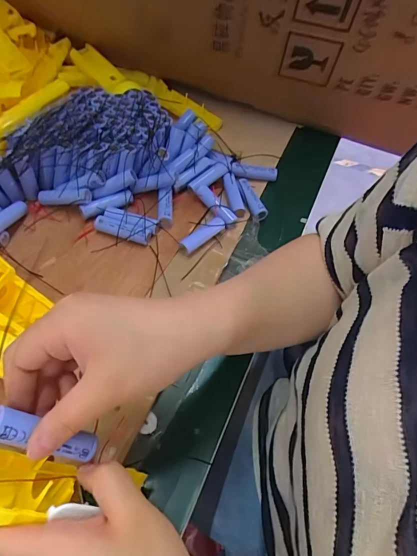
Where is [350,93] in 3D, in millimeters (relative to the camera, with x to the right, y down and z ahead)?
(197, -256, 533)

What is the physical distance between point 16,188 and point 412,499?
0.479 metres

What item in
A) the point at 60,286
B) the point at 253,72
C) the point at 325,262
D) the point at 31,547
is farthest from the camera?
the point at 253,72

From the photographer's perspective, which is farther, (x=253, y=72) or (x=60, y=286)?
(x=253, y=72)

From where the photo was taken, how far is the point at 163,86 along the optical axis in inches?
25.26

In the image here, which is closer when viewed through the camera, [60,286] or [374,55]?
[60,286]

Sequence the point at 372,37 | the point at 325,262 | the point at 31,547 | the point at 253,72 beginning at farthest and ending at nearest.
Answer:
the point at 253,72 > the point at 372,37 > the point at 325,262 > the point at 31,547

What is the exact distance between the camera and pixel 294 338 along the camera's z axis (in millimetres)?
332

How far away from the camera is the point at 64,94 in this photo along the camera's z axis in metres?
0.532

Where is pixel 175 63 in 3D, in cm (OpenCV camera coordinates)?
(-4.9, -31.9, 57.2)

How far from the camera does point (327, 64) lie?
1.670ft

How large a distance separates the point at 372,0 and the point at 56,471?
546 millimetres

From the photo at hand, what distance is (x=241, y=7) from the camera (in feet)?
1.548

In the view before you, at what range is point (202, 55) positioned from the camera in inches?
21.68

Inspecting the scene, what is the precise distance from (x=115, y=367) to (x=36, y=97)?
0.443m

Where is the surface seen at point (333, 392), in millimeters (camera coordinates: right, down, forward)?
(81, 74, 248)

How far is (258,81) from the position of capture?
572mm

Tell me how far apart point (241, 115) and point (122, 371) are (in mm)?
554

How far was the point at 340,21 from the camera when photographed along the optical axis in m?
0.457

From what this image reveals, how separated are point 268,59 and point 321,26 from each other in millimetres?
81

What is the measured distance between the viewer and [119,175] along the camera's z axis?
460mm

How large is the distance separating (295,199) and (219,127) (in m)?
0.182

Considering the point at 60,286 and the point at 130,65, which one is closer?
the point at 60,286
